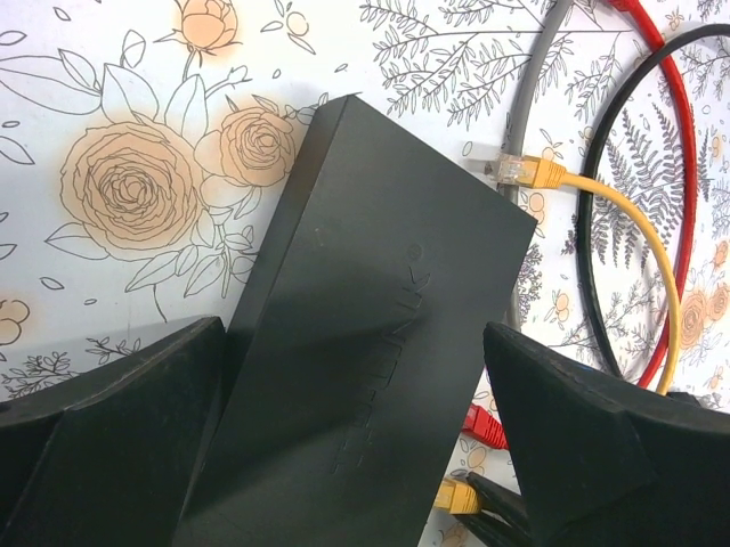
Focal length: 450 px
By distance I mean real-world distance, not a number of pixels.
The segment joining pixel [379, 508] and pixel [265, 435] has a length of 2 inches.
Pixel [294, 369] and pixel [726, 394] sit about 16 inches from each other.
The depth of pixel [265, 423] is 5 inches.
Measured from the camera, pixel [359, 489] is 6 inches away.
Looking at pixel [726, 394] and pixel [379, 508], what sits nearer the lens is pixel [379, 508].
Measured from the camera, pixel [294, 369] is 5 inches away.
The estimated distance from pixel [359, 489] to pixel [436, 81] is 6 inches.
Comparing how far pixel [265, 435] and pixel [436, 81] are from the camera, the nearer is pixel [265, 435].
